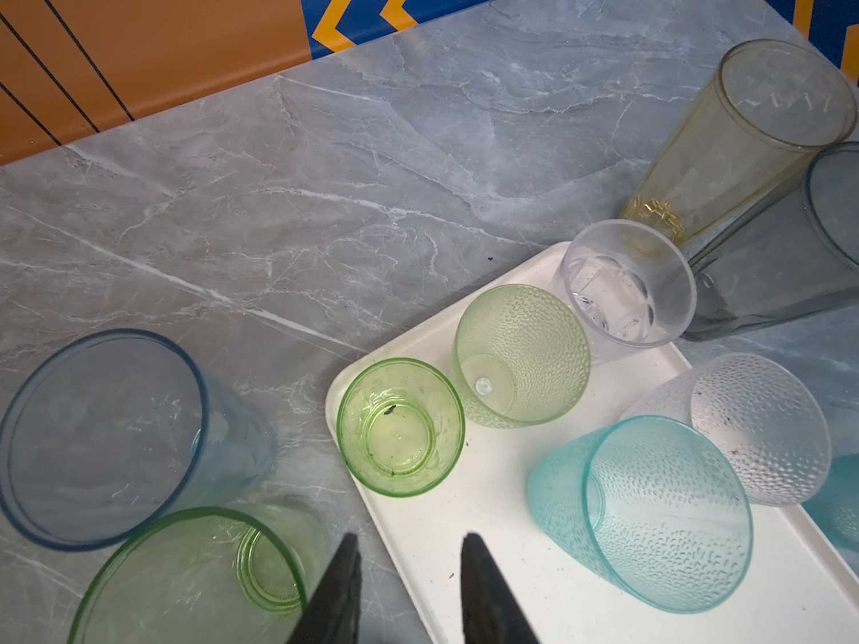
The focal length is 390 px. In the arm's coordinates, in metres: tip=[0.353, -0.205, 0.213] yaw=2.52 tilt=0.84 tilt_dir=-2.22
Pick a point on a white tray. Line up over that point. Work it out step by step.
White tray: pixel (802, 628)
Going straight down, the gripper lands at: (397, 519)
Offset right in the picture ≈ 0.281 m
Offset up in the picture ≈ -0.067 m
Picture right, in the arm's axes = (cos(yaw), sin(yaw)) = (cos(2.52), sin(2.52)) = (-0.813, 0.582)
Picture up, in the arm's axes = (-sin(yaw), cos(yaw)) = (-0.582, -0.813)
Move = offset right * picture right + offset up * picture up = 0.281 * (-0.813, 0.582) + (-0.067) * (-0.582, -0.813) = (-0.189, 0.218) m
Target = tip + move = (0.353, -0.205) + (-0.189, 0.218) = (0.164, 0.013) m
Distance to move = sqrt((-0.189)^2 + 0.218^2) = 0.289 m
Already lined up (within 0.02 m)? 0.289 >= 0.02, so no
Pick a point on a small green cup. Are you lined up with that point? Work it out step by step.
Small green cup: pixel (401, 411)
Going straight down, the gripper lands at: (397, 519)
Offset right in the picture ≈ 0.001 m
Offset up in the picture ≈ 0.071 m
Picture right, in the arm's axes = (cos(yaw), sin(yaw)) = (cos(2.52), sin(2.52)) = (-0.813, 0.582)
Picture up, in the arm's axes = (-sin(yaw), cos(yaw)) = (-0.582, -0.813)
Move = offset right * picture right + offset up * picture up = 0.001 * (-0.813, 0.582) + 0.071 * (-0.582, -0.813) = (-0.042, -0.057) m
Target = tip + move = (0.353, -0.205) + (-0.042, -0.057) = (0.311, -0.262) m
Distance to move = sqrt((-0.042)^2 + (-0.057)^2) = 0.071 m
Lined up (within 0.02 m)? 0.071 >= 0.02, so no
